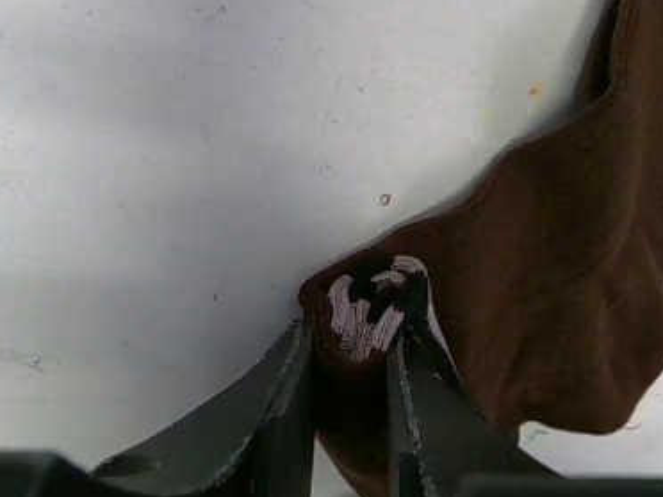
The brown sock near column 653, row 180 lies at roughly 0.180 m from the camera.
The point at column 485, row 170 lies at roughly 0.159 m from the camera.
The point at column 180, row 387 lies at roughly 0.148 m from the camera.
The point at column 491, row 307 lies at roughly 0.171 m from the camera.
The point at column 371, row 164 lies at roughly 0.146 m from the camera.
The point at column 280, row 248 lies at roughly 0.145 m from the camera.
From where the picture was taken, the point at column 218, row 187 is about 0.134 m away.
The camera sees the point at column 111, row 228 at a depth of 0.129 m.
